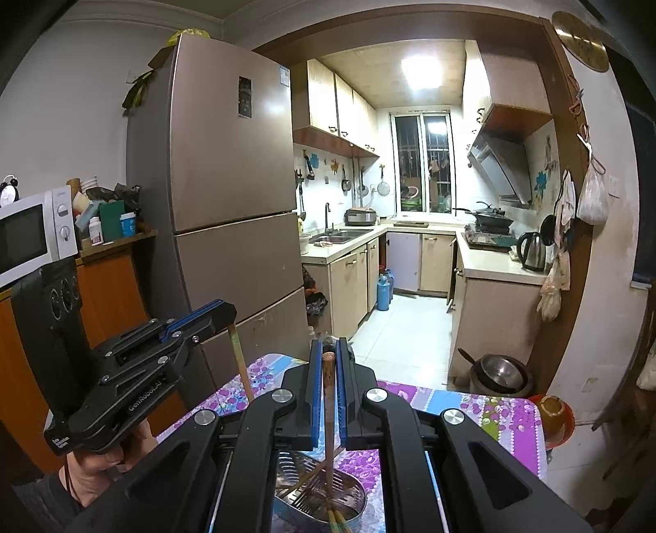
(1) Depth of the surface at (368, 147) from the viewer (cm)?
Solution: 245cm
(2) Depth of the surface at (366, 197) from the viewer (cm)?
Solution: 311cm
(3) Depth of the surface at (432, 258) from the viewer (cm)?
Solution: 254cm
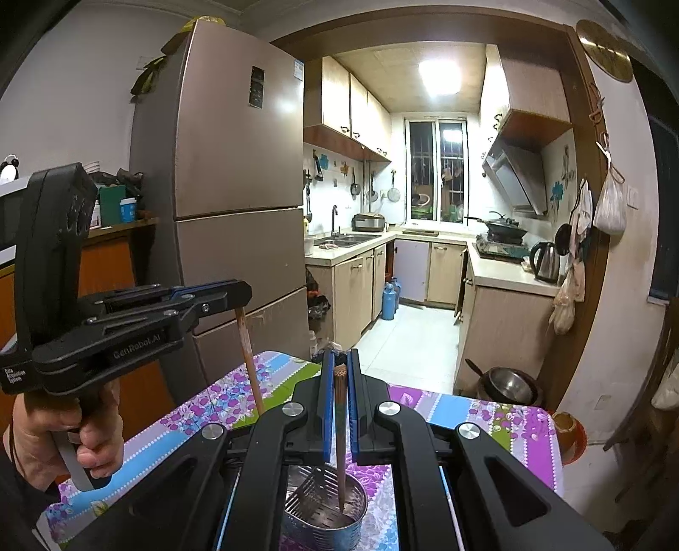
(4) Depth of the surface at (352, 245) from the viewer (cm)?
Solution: 197cm
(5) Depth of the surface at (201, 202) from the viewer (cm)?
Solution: 64cm
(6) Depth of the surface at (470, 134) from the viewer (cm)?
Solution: 240cm
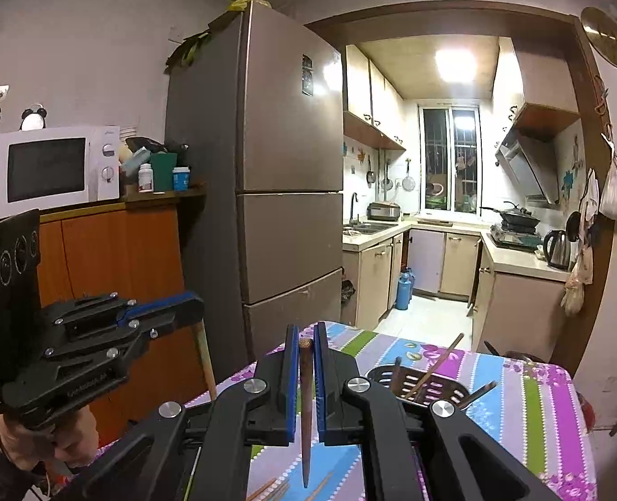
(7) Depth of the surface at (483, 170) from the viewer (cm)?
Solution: 268cm
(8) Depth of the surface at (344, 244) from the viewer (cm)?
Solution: 168cm
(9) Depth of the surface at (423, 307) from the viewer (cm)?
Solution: 258cm
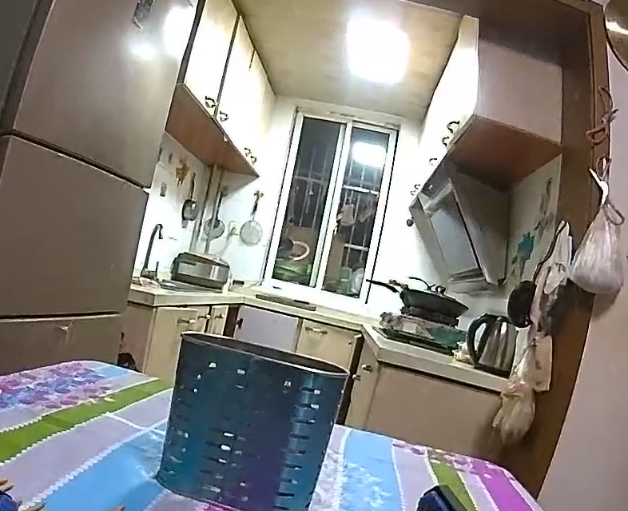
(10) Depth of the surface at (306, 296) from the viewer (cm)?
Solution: 358cm
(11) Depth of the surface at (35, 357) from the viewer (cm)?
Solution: 89cm
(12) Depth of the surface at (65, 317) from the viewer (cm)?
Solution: 98cm
